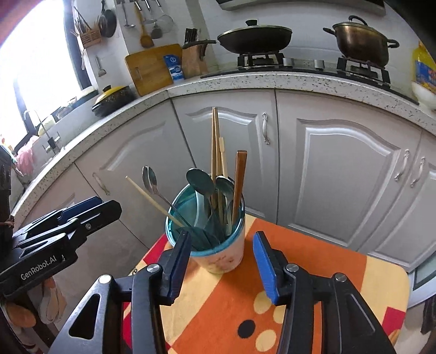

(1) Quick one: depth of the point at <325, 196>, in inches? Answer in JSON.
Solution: {"answer_in": 20.0}
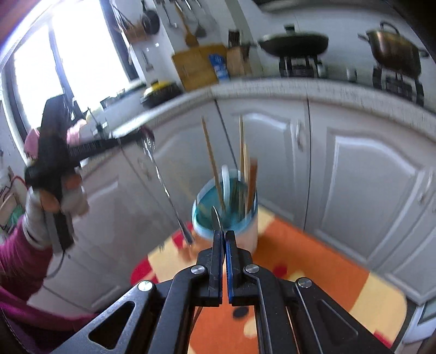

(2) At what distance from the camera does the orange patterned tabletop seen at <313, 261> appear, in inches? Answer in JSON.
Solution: {"answer_in": 10.7}
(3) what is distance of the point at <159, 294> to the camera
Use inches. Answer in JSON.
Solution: {"answer_in": 2.6}
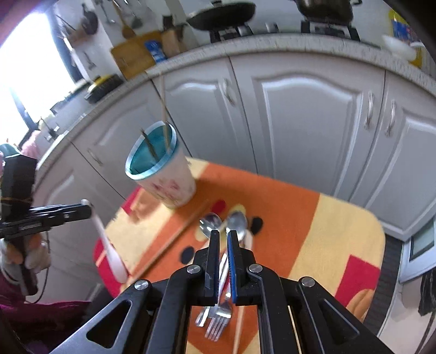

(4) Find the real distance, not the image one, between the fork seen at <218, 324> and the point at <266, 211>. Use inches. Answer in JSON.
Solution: {"answer_in": 8.0}
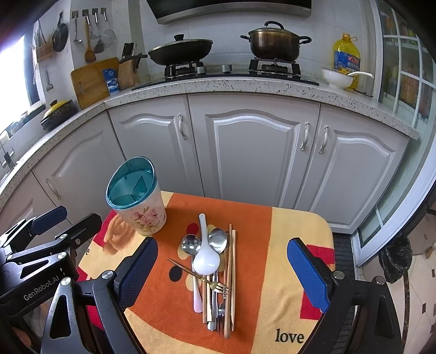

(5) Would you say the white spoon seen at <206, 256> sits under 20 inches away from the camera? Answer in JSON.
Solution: {"answer": true}
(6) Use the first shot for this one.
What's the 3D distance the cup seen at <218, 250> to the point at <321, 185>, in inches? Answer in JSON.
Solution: {"answer_in": 18.2}
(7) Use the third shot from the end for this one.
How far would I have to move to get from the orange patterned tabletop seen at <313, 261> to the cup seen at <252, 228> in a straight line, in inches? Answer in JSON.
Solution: {"answer_in": 5.9}
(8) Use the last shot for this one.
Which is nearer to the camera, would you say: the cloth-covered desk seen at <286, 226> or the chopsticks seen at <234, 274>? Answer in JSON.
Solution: {"answer": "chopsticks"}
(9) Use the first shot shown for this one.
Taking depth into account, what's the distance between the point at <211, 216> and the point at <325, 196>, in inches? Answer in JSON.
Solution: {"answer_in": 18.0}
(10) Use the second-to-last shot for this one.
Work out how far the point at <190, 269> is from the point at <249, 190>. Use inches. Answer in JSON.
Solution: {"answer_in": 10.3}
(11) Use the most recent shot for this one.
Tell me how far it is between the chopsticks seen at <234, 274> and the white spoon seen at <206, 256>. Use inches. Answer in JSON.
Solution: {"answer_in": 2.5}
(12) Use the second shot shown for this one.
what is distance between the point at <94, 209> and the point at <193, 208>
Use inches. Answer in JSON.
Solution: {"answer_in": 21.0}
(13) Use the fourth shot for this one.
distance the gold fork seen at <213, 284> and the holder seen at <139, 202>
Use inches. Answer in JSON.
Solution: {"answer_in": 7.9}
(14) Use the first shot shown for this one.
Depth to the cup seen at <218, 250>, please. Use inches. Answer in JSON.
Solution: {"answer_in": 7.9}
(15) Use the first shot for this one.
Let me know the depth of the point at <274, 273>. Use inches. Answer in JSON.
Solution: {"answer_in": 3.0}
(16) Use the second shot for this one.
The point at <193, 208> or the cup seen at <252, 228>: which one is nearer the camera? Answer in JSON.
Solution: {"answer": "cup seen at <252, 228>"}
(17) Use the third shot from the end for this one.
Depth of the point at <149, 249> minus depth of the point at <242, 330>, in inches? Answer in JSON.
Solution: {"answer_in": 23.1}
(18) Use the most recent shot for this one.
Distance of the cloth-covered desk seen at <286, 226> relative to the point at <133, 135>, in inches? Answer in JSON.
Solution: {"answer_in": 29.2}
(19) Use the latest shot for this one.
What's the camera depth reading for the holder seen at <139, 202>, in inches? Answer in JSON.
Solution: {"answer_in": 11.0}
